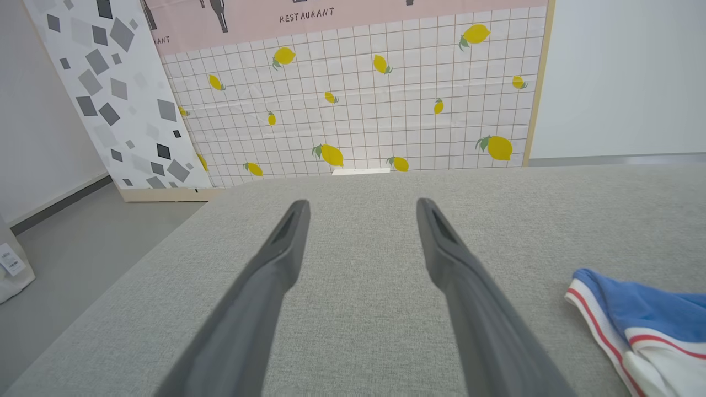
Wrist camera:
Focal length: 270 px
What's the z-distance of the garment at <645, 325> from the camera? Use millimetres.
171 millimeters

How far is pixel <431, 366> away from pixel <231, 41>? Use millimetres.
1047 millimeters

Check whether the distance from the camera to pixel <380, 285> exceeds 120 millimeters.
Yes

